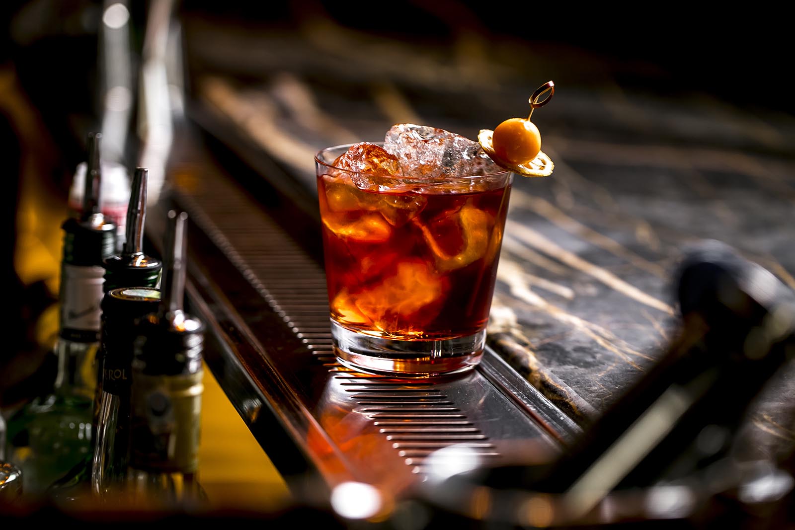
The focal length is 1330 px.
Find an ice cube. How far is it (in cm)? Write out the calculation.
Location: (437, 153)
Edge pixels: (384, 140), (502, 169)
Apparent span = √((502 - 384)² + (169 - 140)²) = 122 px
True span ≈ 5.4 cm
Depth = focal length × true span / apparent span = 1330 × 5.4 / 122 = 58.9 cm
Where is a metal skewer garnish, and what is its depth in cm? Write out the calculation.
Location: (530, 140)
Edge pixels: (512, 171), (547, 81)
Apparent span = √((547 - 512)² + (171 - 81)²) = 97 px
True span ≈ 4.2 cm
Depth = focal length × true span / apparent span = 1330 × 4.2 / 97 = 57.6 cm
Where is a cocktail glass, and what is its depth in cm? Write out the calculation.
Location: (410, 266)
Edge pixels: (381, 144), (418, 376)
Apparent span = √((418 - 381)² + (376 - 144)²) = 235 px
True span ≈ 10.5 cm
Depth = focal length × true span / apparent span = 1330 × 10.5 / 235 = 59.4 cm
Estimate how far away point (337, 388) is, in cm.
60.4
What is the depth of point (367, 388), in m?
0.61
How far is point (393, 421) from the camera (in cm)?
57.6
